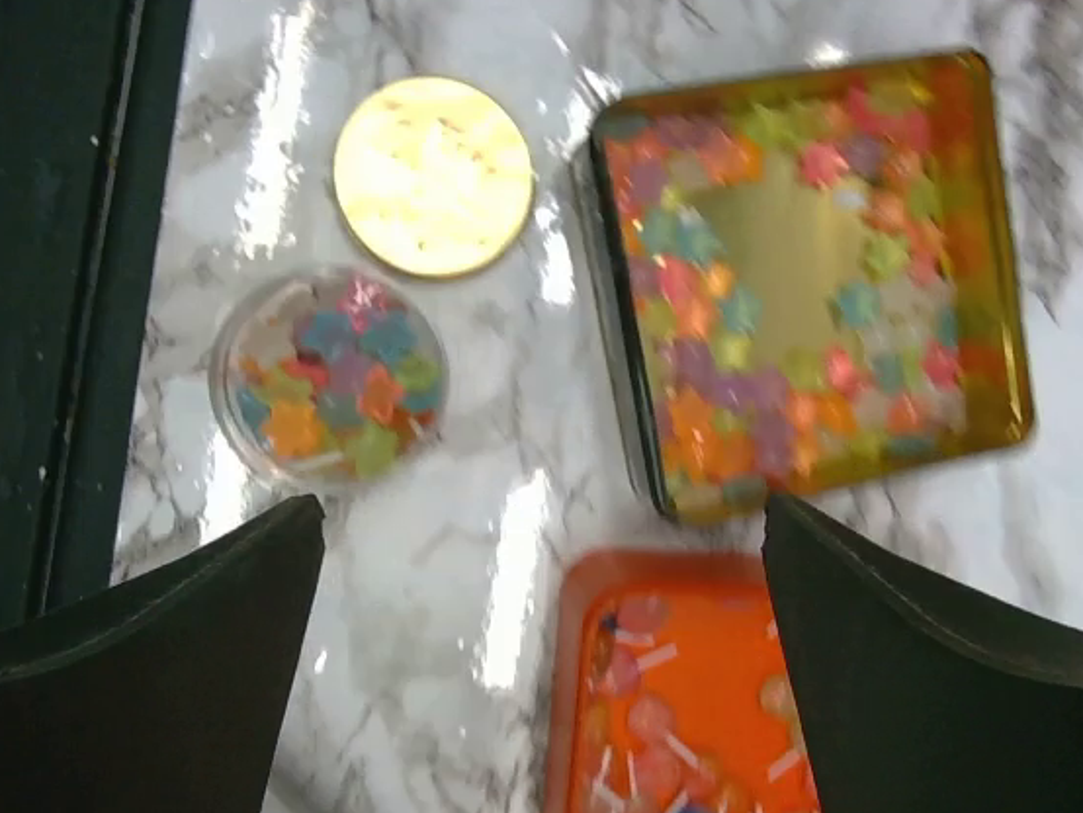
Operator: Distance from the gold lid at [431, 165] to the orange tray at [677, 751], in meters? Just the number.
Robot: 0.289
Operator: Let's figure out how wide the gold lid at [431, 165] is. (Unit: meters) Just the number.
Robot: 0.081
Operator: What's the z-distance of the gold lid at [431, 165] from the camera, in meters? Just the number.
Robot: 0.321
